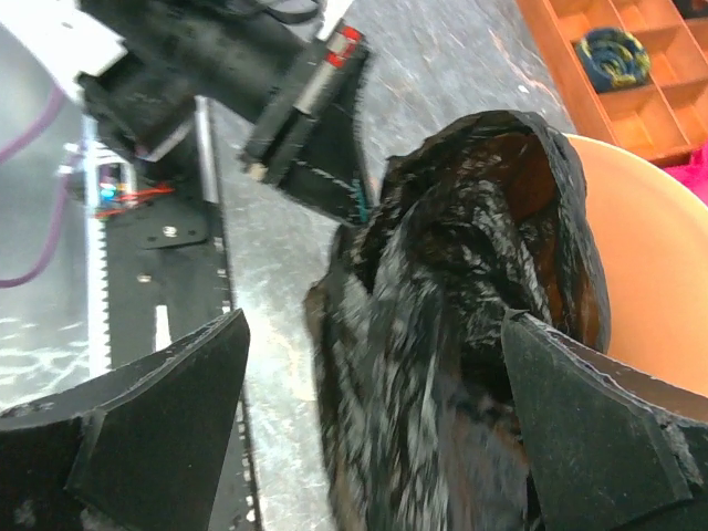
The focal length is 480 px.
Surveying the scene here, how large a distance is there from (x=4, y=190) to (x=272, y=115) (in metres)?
0.405

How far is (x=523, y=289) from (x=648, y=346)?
0.167 m

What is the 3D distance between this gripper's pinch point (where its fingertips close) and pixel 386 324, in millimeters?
27

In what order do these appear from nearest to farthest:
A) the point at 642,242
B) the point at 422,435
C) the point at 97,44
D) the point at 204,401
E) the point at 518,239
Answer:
1. the point at 204,401
2. the point at 422,435
3. the point at 518,239
4. the point at 642,242
5. the point at 97,44

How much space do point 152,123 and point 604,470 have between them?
41.2 centimetres

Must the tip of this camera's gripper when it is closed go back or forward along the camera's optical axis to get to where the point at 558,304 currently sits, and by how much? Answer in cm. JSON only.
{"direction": "forward", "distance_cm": 5.4}

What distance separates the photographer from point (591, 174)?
285 millimetres

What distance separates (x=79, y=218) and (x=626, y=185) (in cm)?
49.7

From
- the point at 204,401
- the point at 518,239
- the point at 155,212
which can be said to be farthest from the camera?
the point at 155,212

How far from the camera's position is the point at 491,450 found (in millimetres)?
182

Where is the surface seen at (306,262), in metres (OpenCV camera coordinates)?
(-0.048, -0.003, 0.501)

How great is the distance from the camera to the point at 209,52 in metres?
0.251

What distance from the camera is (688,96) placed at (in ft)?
1.889

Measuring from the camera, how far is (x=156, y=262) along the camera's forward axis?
488 mm

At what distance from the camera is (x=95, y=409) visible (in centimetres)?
7.6

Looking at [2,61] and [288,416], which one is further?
[2,61]

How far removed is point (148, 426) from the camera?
0.287 ft

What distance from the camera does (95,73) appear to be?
15.06 inches

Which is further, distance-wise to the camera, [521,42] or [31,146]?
[521,42]

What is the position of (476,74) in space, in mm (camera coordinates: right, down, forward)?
(155, -241, 596)

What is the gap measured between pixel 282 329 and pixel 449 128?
30.7cm

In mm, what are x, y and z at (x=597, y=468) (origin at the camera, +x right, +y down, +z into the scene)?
(44, 36, 83)

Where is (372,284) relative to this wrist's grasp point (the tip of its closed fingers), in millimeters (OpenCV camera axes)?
(3, -8, 79)

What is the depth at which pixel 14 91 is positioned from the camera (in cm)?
55.0

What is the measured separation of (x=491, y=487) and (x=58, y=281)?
459 mm

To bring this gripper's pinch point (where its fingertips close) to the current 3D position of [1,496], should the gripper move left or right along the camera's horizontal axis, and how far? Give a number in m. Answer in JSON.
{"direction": "left", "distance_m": 0.048}
